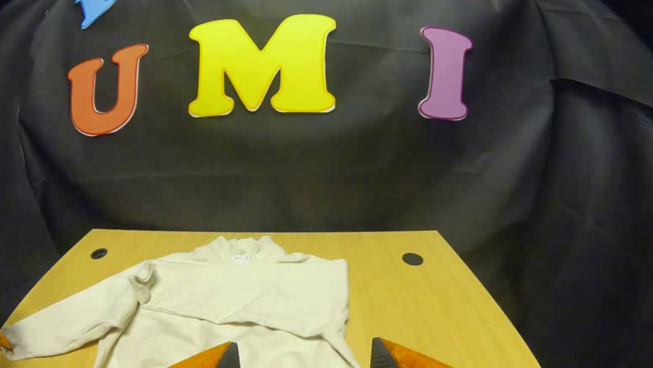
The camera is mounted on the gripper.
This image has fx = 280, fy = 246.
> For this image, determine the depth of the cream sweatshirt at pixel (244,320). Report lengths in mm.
Roughly 388 mm.
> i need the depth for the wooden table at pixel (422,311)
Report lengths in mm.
Roughly 458 mm.
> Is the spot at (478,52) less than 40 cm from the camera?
No.
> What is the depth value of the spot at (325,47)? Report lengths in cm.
Roughly 58.7 cm.
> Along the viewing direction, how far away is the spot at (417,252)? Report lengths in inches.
Roughly 27.2 in.
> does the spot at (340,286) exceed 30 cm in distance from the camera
Yes.
